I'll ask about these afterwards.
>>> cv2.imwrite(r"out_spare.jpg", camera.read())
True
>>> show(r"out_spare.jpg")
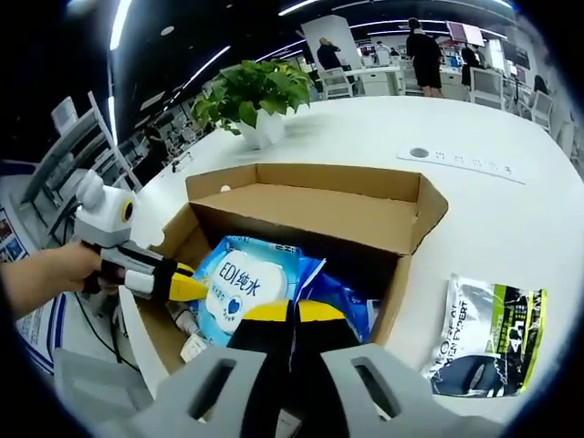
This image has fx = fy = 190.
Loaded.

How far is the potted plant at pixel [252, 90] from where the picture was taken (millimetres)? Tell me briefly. Roughly 433 millimeters from the viewpoint.
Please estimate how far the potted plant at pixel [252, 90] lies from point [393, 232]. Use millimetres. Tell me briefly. Just about 499 millimeters.
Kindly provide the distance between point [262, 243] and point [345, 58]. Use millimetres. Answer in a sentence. I'd say 5602 millimeters.
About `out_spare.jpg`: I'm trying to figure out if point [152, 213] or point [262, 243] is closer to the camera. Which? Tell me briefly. point [262, 243]
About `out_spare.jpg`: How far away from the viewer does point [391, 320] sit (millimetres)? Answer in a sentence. Point [391, 320] sits about 77 millimeters away.
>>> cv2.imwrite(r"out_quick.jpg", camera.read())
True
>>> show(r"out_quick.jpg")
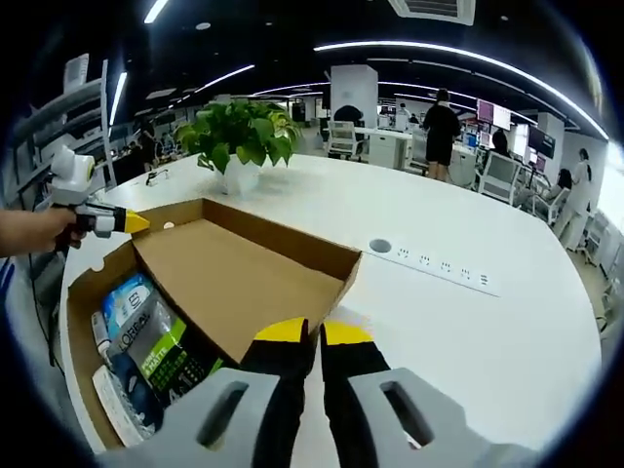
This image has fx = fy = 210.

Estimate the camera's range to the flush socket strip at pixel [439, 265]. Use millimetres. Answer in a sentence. The flush socket strip at pixel [439, 265] sits about 305 millimeters away.
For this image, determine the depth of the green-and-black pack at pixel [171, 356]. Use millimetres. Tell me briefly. About 122 millimeters.
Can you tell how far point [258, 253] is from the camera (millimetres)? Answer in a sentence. It's about 250 millimeters away.
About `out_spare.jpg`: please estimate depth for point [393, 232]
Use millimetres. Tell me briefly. Approximately 132 millimeters.
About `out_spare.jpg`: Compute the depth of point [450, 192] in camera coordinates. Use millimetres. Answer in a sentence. It's roughly 215 millimeters from the lens.
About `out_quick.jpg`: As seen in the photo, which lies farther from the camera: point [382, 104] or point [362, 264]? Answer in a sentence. Point [382, 104] sits farther back.
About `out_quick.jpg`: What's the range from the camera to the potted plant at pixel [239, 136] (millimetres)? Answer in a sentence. I'd say 467 millimeters.
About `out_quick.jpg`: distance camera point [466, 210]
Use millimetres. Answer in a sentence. It's roughly 493 millimeters from the lens.
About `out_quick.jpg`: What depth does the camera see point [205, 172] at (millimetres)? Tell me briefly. 869 millimeters.
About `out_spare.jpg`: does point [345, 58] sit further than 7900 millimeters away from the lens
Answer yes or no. No.
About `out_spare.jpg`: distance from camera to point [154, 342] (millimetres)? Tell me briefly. 106 millimeters, roughly.
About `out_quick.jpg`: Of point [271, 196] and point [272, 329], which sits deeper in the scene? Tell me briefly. Farther: point [271, 196]
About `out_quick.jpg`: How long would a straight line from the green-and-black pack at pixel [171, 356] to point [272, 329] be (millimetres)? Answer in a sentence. That's roughly 121 millimeters.
